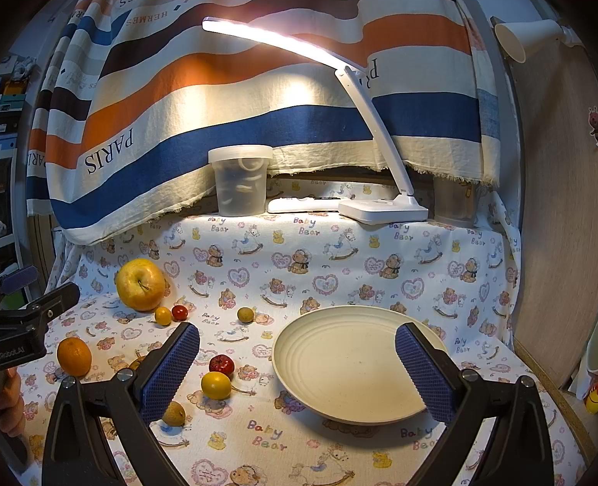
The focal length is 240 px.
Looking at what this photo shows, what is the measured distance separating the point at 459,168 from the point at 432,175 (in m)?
0.11

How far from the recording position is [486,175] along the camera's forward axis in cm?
22.1

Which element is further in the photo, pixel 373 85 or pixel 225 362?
pixel 373 85

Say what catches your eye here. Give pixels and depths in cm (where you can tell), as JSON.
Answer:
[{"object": "printed tablecloth", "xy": [337, 258], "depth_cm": 32.9}, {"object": "striped cloth", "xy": [221, 111], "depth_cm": 36.2}, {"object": "cream plate", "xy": [356, 364], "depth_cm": 23.3}, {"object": "wooden wall", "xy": [560, 227]}, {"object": "white desk lamp", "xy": [383, 209], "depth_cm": 30.0}, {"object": "apple", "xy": [141, 285], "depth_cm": 30.6}]

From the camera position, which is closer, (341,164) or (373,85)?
(373,85)

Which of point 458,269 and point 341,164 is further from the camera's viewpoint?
point 341,164

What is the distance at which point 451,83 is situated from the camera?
21.0 centimetres

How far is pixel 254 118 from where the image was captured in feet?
1.25

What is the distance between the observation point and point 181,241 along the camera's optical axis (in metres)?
0.35

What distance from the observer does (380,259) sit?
322 mm

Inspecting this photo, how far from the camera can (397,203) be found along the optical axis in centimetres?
34.3

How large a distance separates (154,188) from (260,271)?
0.21m

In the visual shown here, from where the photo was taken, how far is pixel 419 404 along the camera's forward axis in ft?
0.54

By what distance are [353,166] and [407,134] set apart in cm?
14.8

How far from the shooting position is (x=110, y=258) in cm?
38.8

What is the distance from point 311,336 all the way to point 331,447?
0.511ft

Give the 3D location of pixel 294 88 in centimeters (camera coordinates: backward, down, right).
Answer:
(-32.3, -24.9, -0.7)

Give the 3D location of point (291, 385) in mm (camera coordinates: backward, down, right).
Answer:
(-193, 133, -7)
